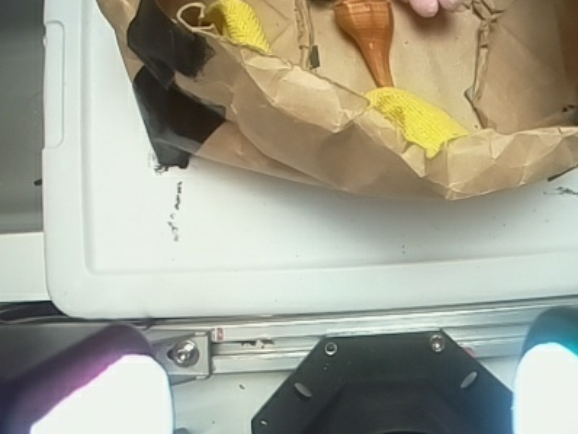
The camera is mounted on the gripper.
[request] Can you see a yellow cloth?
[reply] Yes.
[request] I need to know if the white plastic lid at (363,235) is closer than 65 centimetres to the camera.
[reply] Yes.
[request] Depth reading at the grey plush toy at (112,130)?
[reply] No grey plush toy in view.
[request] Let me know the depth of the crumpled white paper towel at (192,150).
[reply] Not in this picture.
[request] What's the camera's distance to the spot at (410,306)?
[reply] 28.0 centimetres.
